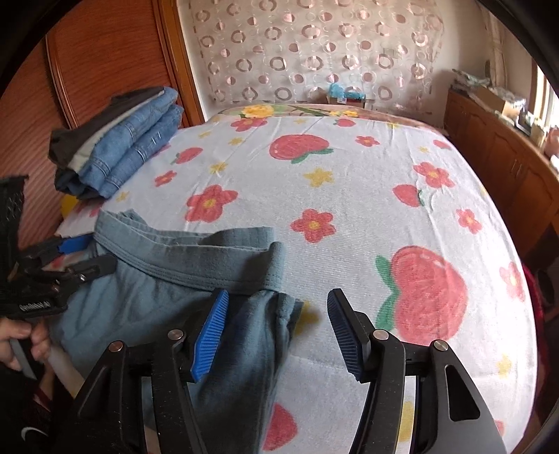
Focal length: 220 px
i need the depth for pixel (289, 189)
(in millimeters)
207 millimetres.

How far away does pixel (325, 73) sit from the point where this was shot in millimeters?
Approximately 1424 millimetres.

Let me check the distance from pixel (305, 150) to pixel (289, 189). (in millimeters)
roughly 81 millimetres

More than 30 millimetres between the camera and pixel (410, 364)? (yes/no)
Yes

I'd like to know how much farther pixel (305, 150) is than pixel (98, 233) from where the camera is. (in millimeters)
98 millimetres behind.

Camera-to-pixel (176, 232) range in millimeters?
Around 177 millimetres.

